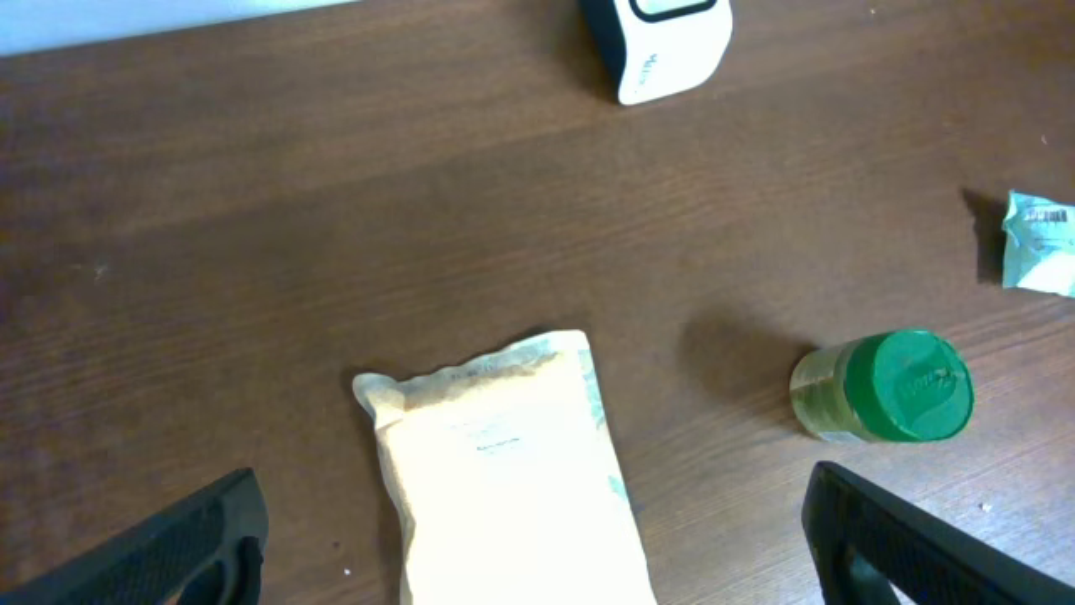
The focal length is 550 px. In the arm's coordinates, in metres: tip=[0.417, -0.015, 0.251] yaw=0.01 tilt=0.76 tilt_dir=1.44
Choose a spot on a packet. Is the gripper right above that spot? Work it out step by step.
Packet: pixel (494, 442)
Going straight down, the gripper lands at: (482, 476)
Offset right in the image: about 0.006 m
Offset up in the image: about 0.020 m
Image right, in the arm's axes = (cos(yaw), sin(yaw)) = (cos(0.01), sin(0.01)) = (1.000, 0.010)
Image up, in the arm's axes = (-sin(yaw), cos(yaw)) = (-0.010, 1.000)
Move = offset right * image right + offset up * image up = 0.006 * (1.000, 0.010) + 0.020 * (-0.010, 1.000) = (0.006, 0.020) m
New position = tip + move = (0.417, -0.015) + (0.006, 0.020) = (0.423, 0.005) m
Length of the move = sqrt(0.006^2 + 0.020^2) = 0.021 m
Lined up (within 0.02 m)? 0.021 >= 0.02, so no
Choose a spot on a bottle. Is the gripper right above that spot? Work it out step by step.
Bottle: pixel (882, 387)
Going straight down, the gripper lands at: (482, 476)
Offset right in the image: about 0.222 m
Offset up in the image: about 0.050 m
Image right, in the arm's axes = (cos(yaw), sin(yaw)) = (cos(0.01), sin(0.01)) = (1.000, 0.010)
Image up, in the arm's axes = (-sin(yaw), cos(yaw)) = (-0.010, 1.000)
Move = offset right * image right + offset up * image up = 0.222 * (1.000, 0.010) + 0.050 * (-0.010, 1.000) = (0.222, 0.052) m
New position = tip + move = (0.417, -0.015) + (0.222, 0.052) = (0.639, 0.037) m
Length of the move = sqrt(0.222^2 + 0.052^2) = 0.228 m
Lined up (within 0.02 m)? 0.228 >= 0.02, so no
